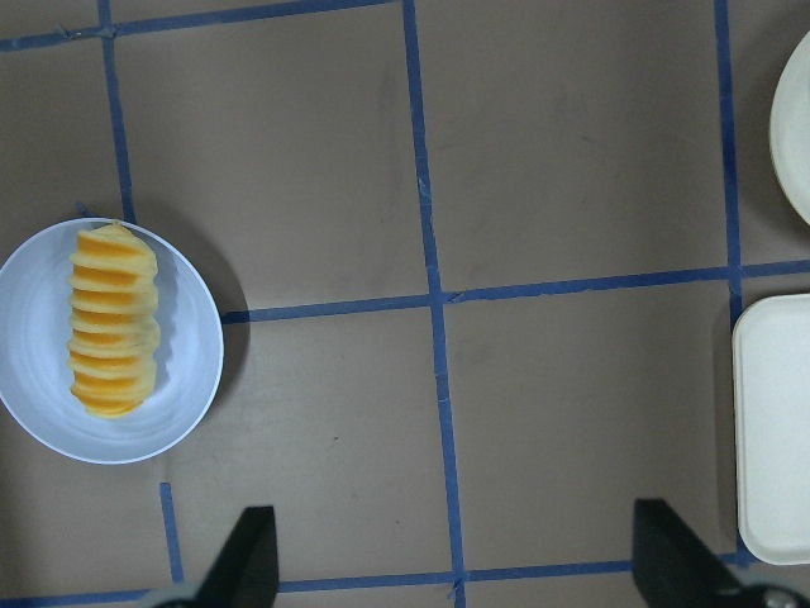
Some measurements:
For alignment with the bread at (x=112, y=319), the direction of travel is left.
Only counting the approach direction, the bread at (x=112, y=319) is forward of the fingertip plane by 29 cm.
